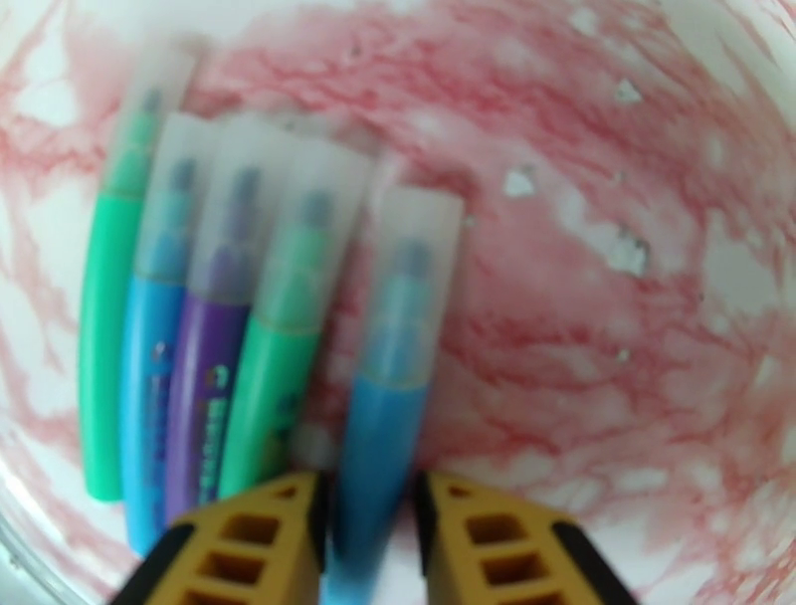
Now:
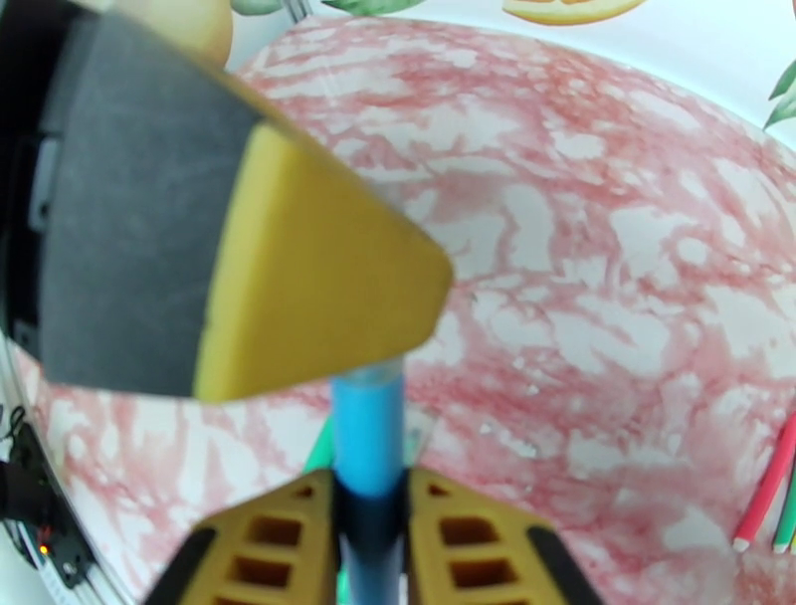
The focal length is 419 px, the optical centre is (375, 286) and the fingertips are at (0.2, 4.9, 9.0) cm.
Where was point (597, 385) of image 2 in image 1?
[742, 120]
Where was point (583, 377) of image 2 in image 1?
[719, 93]
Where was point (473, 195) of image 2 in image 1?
out of view
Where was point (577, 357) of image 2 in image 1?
[700, 46]
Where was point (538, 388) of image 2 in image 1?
[640, 92]
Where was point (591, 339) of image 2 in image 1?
[717, 22]
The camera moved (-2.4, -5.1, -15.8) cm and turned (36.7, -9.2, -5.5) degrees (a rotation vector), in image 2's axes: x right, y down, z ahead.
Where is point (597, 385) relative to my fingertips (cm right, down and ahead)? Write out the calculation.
Match in image 1: (742, 120)
Lens distortion: too large to triangulate
Depth ≈ 22.0 cm
Right of the camera ≈ 13.5 cm
Down from the camera ≈ 6.0 cm
Offset = (right, down, depth) - fingertips = (13.5, 6.0, 22.0) - (0.2, 4.9, 9.0) = (13.3, 1.1, 13.0) cm
If I closed now, would that point be between the fingertips? no
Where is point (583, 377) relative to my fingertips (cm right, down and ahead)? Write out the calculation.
Match in image 1: (719, 93)
Lens distortion: too large to triangulate
Depth ≈ 22.5 cm
Right of the camera ≈ 12.7 cm
Down from the camera ≈ 5.5 cm
Offset = (right, down, depth) - fingertips = (12.7, 5.5, 22.5) - (0.2, 4.9, 9.0) = (12.5, 0.6, 13.5) cm
If I closed now, would that point be between the fingertips? no
